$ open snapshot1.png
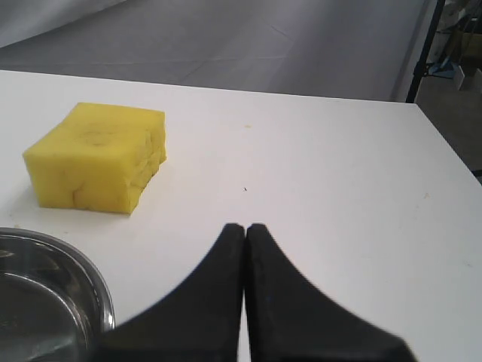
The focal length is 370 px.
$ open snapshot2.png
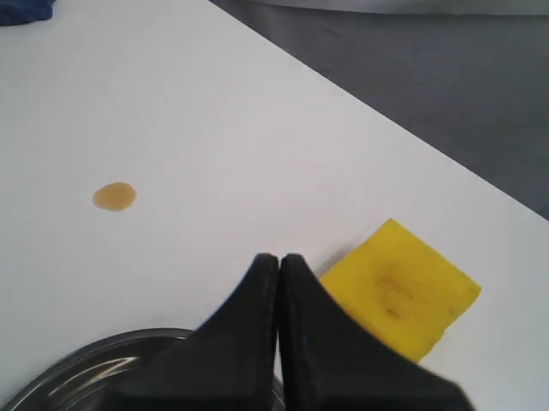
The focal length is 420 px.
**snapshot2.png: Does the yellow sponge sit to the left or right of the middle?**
right

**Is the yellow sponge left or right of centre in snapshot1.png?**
left

